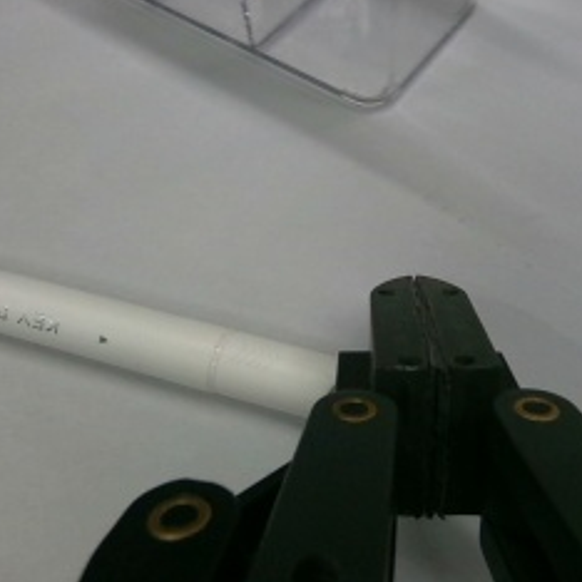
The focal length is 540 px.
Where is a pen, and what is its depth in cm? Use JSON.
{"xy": [65, 317], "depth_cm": 10.9}
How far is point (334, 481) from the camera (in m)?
0.06
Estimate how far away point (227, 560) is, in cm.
5.1
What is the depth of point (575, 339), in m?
0.12
